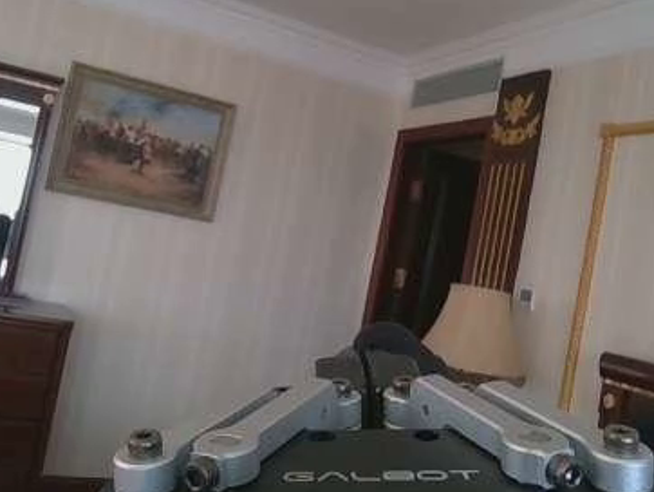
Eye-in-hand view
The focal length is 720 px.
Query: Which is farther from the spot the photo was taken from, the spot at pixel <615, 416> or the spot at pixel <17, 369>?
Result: the spot at pixel <17, 369>
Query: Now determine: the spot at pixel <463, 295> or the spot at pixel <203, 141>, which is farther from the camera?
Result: the spot at pixel <203, 141>
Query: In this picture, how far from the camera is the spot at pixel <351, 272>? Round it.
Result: around 13ft
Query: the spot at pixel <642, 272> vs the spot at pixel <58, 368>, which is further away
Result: the spot at pixel <58, 368>
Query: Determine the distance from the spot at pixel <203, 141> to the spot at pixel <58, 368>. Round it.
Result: around 4ft
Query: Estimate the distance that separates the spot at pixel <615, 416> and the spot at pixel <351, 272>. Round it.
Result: around 6ft
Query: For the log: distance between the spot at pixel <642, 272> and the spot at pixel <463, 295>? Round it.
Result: around 2ft
